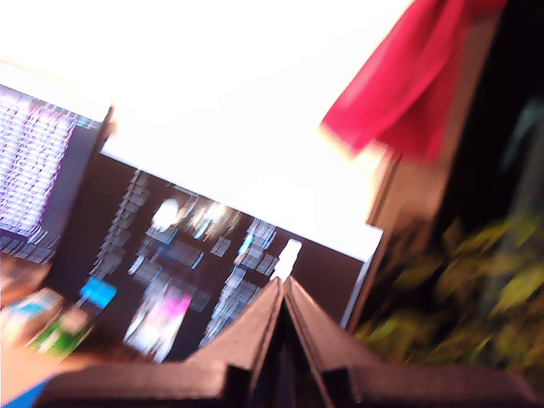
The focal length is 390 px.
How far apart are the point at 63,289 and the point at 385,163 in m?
0.64

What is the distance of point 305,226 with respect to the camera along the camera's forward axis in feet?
1.94

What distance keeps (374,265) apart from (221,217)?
0.26 metres

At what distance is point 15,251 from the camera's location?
798mm

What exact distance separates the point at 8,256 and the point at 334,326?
0.91m

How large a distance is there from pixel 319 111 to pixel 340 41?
0.14m

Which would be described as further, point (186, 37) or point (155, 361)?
point (186, 37)

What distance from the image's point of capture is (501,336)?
0.51 m

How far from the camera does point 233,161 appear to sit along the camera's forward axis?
772 mm

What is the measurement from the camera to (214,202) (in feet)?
2.13

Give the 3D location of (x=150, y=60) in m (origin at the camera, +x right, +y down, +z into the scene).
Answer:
(-0.264, -0.301, 0.816)

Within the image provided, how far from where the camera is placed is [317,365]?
78 millimetres

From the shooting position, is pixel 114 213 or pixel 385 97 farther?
pixel 114 213

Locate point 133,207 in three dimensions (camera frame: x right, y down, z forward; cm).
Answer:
(-25.9, 0.7, 70.1)

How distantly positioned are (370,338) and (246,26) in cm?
62.7

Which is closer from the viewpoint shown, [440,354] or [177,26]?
[440,354]

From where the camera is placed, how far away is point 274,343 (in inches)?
4.02

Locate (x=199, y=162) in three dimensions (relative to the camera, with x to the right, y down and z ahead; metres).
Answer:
(-0.158, -0.084, 0.785)

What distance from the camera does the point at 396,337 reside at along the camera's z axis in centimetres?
53.9

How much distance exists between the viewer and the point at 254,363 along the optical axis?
0.08 m

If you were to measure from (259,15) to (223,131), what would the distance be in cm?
24.2
